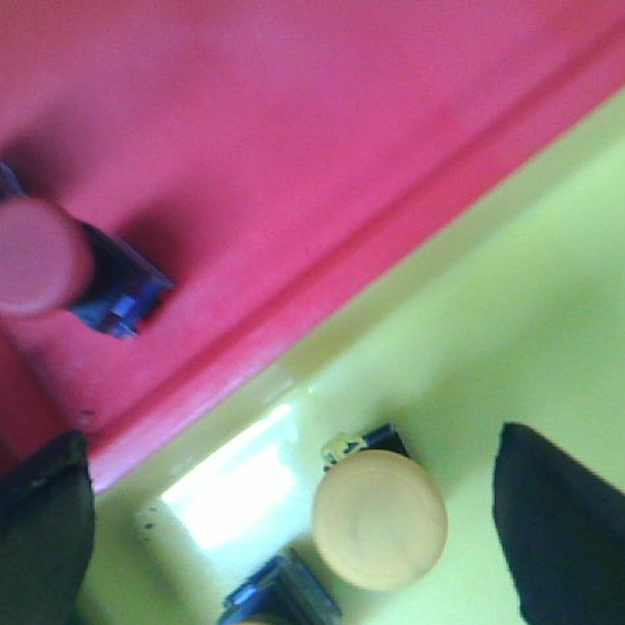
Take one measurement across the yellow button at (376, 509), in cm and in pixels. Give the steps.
Real size ≈ 3.8 cm
Edges: (311, 525), (440, 494)
Size in pixels = √((440 − 311)² + (525 − 494)²) = 133 px
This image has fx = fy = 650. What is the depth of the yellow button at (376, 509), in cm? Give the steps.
Distance = focal length × real size / size in pixels = 650 × 3.8 / 133 = 18.6 cm
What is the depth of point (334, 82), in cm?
27.2
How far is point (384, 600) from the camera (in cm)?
25.2
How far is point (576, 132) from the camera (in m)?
0.245
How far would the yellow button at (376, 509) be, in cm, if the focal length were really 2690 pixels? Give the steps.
Distance = focal length × real size / size in pixels = 2690 × 3.8 / 133 = 76.9 cm
